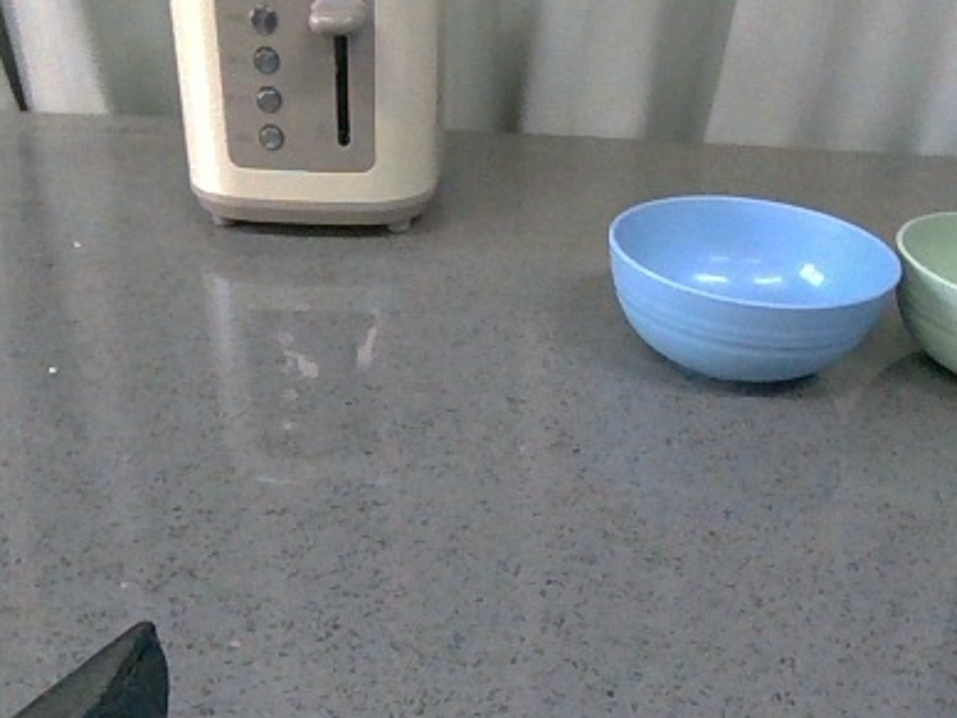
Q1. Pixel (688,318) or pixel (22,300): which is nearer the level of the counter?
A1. pixel (22,300)

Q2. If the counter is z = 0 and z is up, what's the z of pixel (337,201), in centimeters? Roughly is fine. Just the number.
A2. 3

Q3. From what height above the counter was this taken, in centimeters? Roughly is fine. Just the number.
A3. 22

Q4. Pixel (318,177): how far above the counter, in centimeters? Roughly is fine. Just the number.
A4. 5

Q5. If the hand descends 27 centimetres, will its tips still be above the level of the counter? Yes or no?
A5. No.

